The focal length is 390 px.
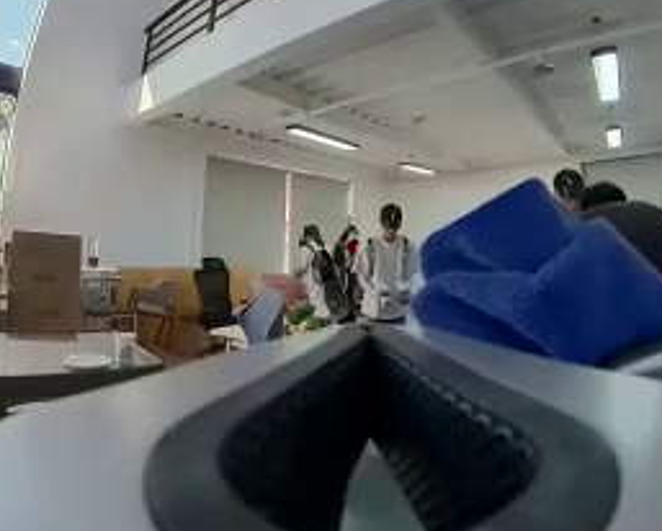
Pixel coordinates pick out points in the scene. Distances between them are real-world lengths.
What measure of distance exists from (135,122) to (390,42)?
3208mm

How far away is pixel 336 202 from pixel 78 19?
16.571 ft

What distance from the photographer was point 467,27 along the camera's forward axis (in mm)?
2149

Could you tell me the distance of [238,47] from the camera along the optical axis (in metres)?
2.645

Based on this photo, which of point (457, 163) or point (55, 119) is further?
point (457, 163)

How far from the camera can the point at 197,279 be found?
455.7cm

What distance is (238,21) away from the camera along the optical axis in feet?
8.710

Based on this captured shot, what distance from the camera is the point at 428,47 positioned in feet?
9.043

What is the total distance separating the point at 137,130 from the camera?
4.399 metres

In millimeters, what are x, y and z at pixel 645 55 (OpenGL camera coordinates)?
(2861, 1705, -2494)

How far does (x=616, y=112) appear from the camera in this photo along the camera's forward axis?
151.52 inches

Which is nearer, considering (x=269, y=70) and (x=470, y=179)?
(x=269, y=70)

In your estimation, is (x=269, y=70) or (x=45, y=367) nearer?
(x=45, y=367)

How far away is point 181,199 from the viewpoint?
4.970m

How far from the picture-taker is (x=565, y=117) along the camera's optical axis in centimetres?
415.4

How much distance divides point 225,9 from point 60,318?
318.7 centimetres

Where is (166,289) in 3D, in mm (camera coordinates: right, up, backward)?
(-1771, -317, -4205)

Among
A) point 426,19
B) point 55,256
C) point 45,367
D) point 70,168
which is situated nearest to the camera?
point 45,367

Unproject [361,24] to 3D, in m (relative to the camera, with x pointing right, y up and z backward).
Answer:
(0.173, 1.443, -2.032)

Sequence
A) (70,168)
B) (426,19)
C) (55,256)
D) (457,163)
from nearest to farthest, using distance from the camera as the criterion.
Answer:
(426,19) → (55,256) → (70,168) → (457,163)

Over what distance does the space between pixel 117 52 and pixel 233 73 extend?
97.04 inches

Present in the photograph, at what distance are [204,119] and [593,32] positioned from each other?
15.314 feet

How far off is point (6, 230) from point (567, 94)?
20.276ft
